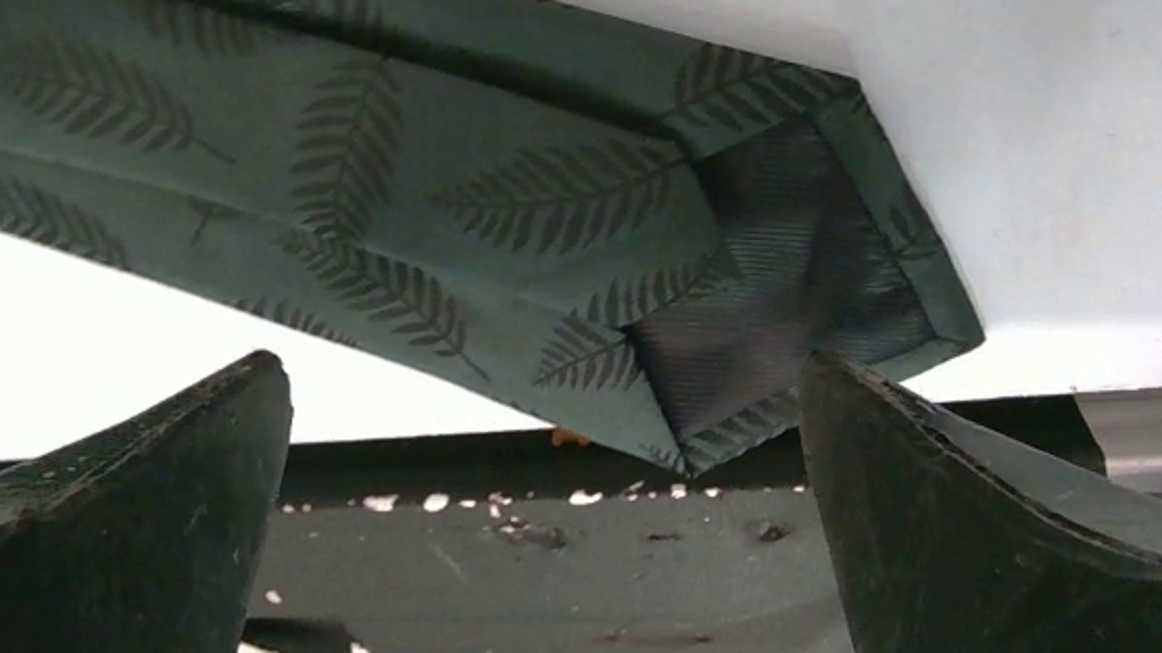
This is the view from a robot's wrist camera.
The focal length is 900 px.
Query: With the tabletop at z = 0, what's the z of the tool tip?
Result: 1.7 centimeters
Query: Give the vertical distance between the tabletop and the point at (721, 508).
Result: 0.0 centimeters
